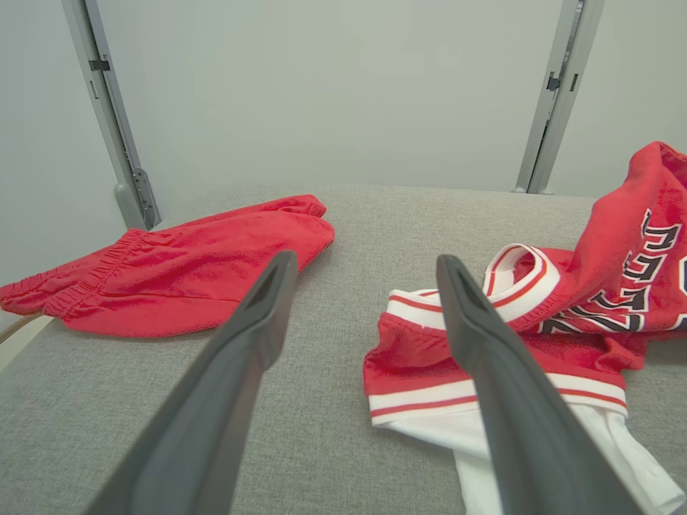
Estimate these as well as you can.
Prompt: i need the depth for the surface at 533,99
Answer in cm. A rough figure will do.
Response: 73 cm, roughly.

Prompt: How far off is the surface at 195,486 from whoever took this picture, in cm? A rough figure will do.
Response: It's about 6 cm away.

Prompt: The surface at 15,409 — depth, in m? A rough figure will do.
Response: I'd estimate 0.22 m.

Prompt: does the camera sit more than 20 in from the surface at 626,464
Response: No

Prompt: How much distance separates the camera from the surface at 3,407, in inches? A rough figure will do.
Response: The depth is 9 in.

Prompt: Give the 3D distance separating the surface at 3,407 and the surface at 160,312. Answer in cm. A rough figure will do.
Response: Roughly 11 cm.

